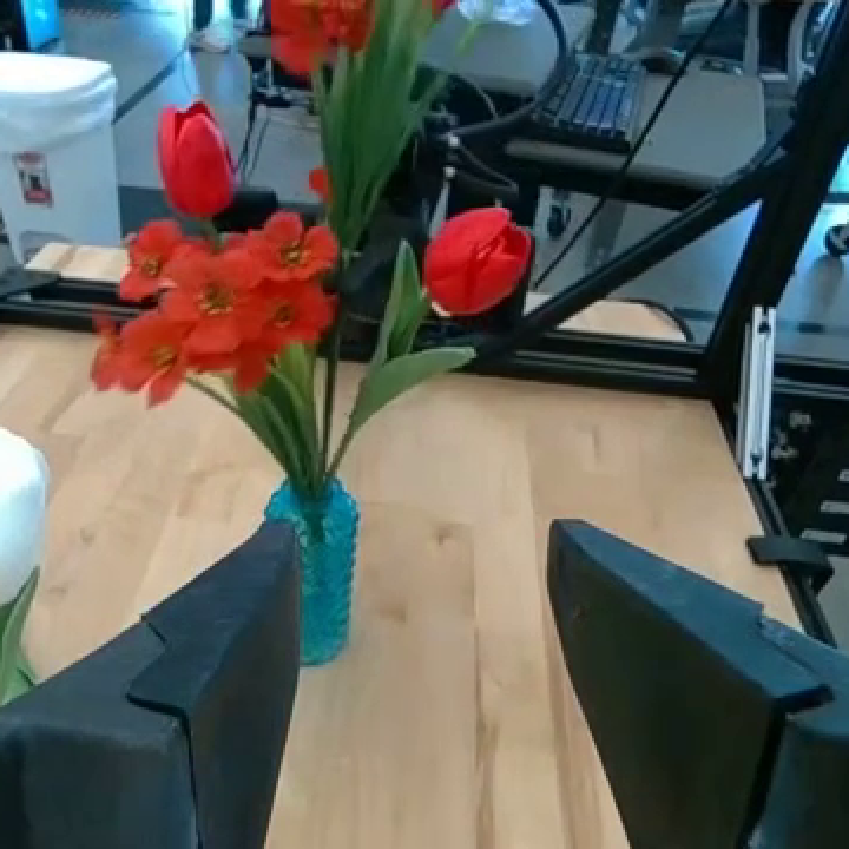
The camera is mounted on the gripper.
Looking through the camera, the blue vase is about 0.432 m away.
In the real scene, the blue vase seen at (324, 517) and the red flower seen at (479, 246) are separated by 0.201 m, point to point.
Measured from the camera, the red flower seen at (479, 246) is 0.281 m away.
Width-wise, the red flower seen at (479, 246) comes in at 0.039 m.
